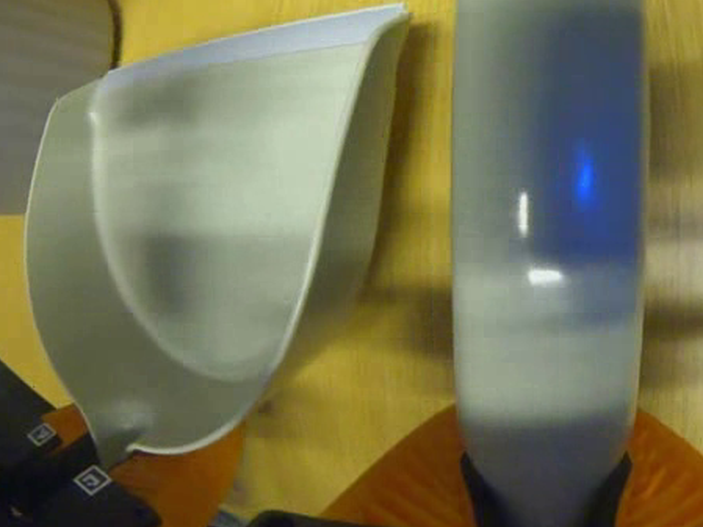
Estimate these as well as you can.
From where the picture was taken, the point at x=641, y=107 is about 2.9 inches away.
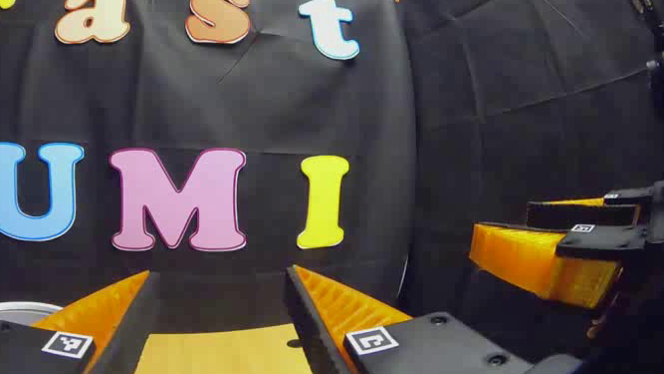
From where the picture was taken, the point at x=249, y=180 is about 31.1 inches away.
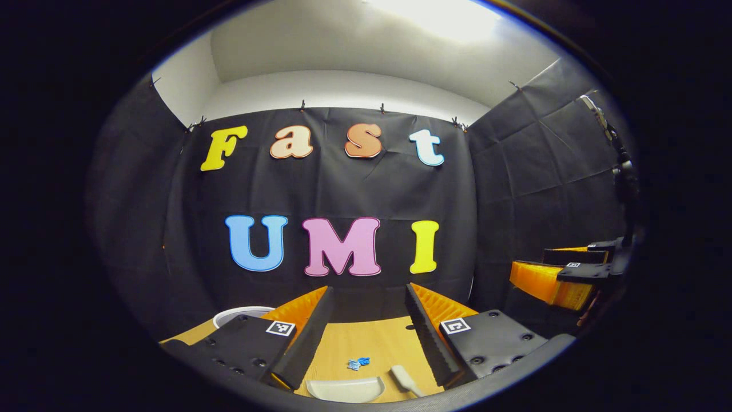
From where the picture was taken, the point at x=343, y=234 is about 30.8 inches away.
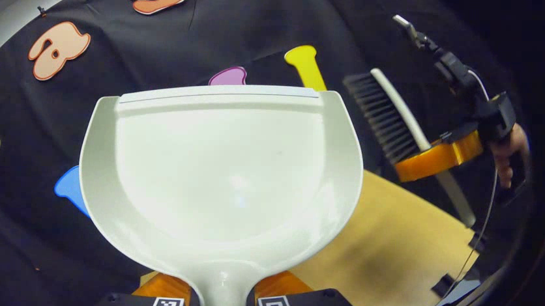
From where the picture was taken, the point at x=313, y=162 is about 6.1 inches away.
